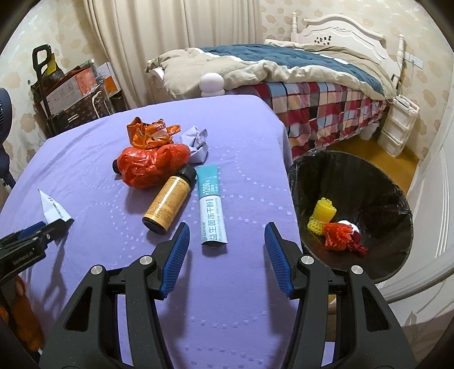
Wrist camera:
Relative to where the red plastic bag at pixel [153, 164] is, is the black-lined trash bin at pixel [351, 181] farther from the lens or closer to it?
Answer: farther
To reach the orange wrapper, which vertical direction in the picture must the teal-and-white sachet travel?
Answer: up
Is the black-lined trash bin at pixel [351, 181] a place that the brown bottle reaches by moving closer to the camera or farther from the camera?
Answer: farther
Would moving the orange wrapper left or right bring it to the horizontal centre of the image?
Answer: right
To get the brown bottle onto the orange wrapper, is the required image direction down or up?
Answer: up
